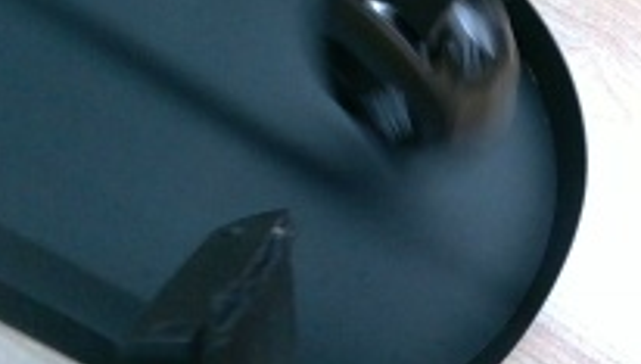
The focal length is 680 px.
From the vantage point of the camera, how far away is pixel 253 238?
0.094 meters

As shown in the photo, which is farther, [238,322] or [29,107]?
[29,107]

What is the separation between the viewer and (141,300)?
0.723 feet

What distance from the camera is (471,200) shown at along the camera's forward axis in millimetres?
212

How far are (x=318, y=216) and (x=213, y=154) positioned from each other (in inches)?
1.53

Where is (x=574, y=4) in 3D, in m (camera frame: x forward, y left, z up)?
(0.218, -0.085, 0.060)

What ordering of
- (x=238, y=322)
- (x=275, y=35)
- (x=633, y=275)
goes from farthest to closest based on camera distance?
(x=275, y=35), (x=633, y=275), (x=238, y=322)

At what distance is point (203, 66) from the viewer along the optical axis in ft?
0.748

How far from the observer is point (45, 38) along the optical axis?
23.5cm

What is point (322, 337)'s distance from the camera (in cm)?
21.2

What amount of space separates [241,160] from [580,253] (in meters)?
0.112

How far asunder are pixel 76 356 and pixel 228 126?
0.278 ft

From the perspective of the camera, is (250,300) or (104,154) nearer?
(250,300)

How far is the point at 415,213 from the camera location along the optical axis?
0.214 m

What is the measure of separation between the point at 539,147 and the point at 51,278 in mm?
158

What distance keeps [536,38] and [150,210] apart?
0.134 metres

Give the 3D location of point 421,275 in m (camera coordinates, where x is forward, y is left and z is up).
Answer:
(0.211, -0.032, -0.030)

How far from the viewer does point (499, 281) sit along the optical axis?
20.8 cm

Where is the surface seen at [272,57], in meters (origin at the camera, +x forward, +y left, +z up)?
(0.226, 0.014, 0.040)

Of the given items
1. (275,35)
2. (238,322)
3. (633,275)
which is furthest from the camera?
(275,35)

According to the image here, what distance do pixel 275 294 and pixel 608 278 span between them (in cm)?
15.2

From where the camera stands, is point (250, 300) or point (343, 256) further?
point (343, 256)

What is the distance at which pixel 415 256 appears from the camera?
212 mm
